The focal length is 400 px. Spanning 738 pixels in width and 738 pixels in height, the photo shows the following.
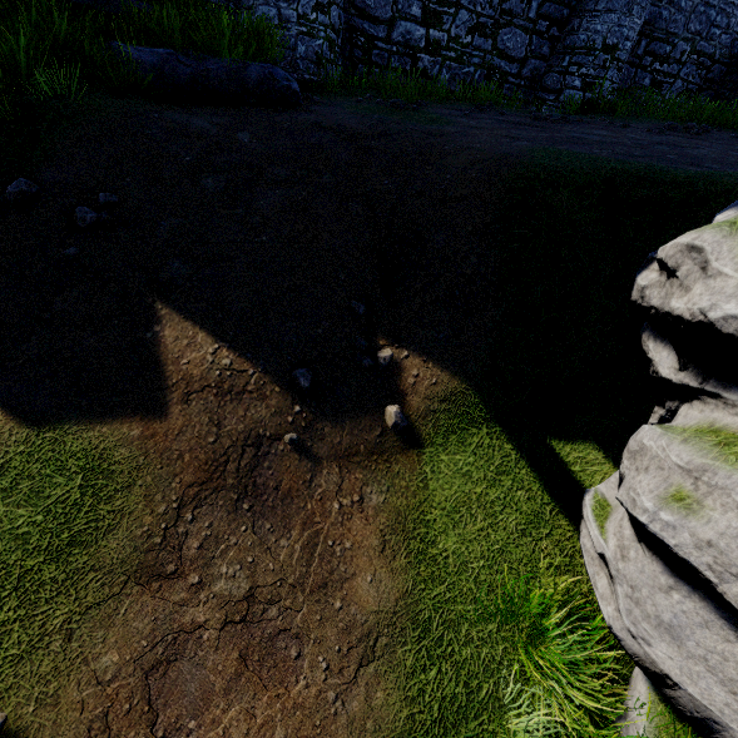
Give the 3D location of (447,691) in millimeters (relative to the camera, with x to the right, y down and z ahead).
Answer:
(802, 3304, 4084)

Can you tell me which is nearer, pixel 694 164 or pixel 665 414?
pixel 665 414

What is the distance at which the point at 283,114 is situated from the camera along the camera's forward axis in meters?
7.85

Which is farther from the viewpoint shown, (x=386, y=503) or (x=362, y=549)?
(x=386, y=503)

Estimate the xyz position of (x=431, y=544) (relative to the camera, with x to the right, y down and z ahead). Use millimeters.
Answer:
(755, 2143, 4874)

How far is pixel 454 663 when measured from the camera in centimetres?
424

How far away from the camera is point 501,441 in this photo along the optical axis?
5491 millimetres

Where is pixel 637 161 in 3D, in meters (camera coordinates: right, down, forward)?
(4.33, -3.36, 6.60)

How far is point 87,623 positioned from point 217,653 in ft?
3.81

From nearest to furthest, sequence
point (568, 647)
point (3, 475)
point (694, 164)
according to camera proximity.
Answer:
point (3, 475)
point (568, 647)
point (694, 164)

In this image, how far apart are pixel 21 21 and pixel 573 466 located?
1029cm

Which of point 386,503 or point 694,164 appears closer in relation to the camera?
point 386,503

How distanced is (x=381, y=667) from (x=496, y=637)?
136 cm

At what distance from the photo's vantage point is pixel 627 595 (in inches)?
140

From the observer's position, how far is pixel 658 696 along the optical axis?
149 inches

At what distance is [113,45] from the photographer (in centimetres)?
690

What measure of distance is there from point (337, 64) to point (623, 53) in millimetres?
9634

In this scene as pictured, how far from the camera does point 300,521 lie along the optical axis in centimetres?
451

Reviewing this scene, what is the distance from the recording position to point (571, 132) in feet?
28.7

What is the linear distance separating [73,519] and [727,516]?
533 centimetres

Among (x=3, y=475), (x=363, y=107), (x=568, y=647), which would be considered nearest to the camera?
(x=3, y=475)

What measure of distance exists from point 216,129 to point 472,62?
36.3ft

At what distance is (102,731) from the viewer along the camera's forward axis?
3126 mm
